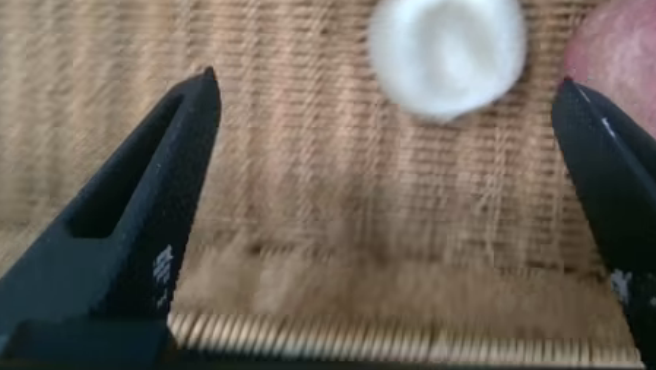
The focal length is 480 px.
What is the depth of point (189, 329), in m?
0.146
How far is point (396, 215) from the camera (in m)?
0.211
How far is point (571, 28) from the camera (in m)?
0.208
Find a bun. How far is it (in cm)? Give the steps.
Location: (449, 40)
Opposite edges: (374, 70), (520, 10)
Span in the image = sqrt((520 - 374)^2 + (70 - 10)^2) = 158 px
Physical span ≈ 5.7 cm
Depth = focal length * physical span / span in the image = 480 * 5.7 / 158 = 17.3 cm
